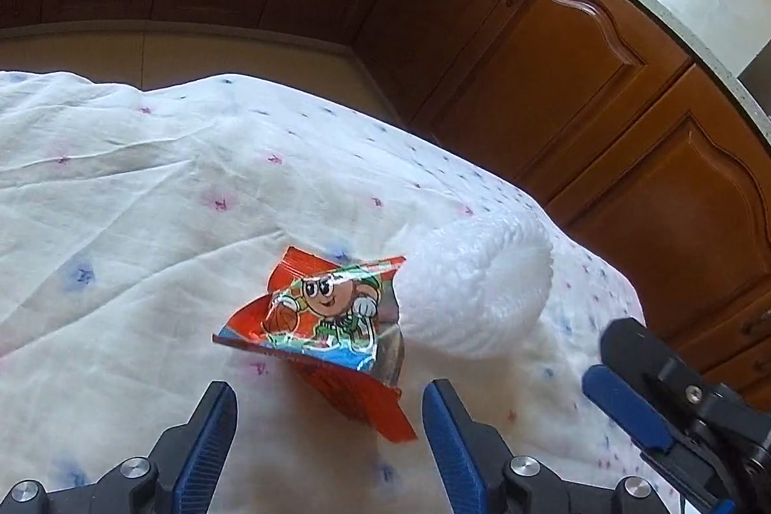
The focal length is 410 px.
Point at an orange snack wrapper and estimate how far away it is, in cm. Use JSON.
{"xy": [328, 317], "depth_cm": 12.6}
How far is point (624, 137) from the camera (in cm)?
55.7
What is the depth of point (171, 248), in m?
0.147
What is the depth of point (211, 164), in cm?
17.3
